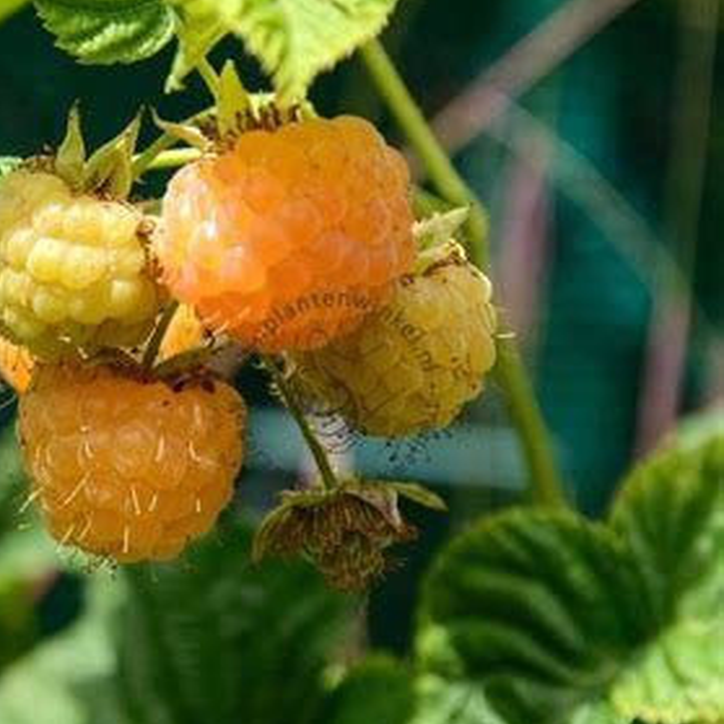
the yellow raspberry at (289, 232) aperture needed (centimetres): 2
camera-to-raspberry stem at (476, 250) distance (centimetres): 27
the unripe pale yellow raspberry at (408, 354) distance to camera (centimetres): 24
